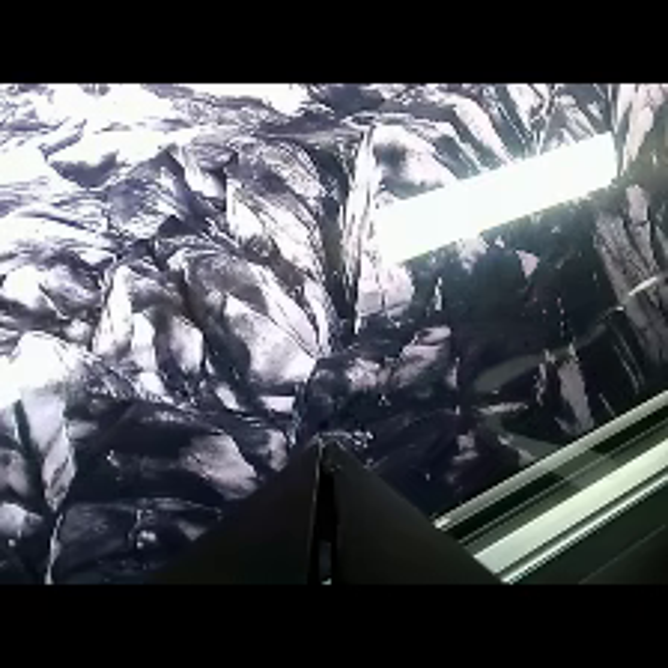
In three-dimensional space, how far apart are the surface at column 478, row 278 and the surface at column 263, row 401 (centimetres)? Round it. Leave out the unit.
19
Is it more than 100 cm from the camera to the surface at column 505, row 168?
no
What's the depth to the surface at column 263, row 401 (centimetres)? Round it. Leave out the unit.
46
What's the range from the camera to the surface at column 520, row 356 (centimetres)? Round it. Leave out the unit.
55
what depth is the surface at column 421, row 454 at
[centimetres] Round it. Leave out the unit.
52
